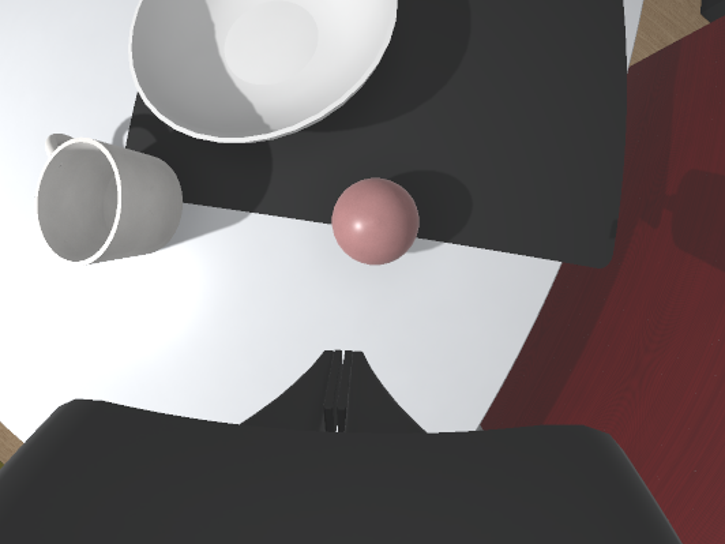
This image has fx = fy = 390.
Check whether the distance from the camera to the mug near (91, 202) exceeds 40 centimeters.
No
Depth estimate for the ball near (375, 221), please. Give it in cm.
23 centimeters.
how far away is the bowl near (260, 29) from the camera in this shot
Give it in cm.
It's 26 centimeters away.
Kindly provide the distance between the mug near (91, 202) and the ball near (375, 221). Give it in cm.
Straight line: 23 centimeters.
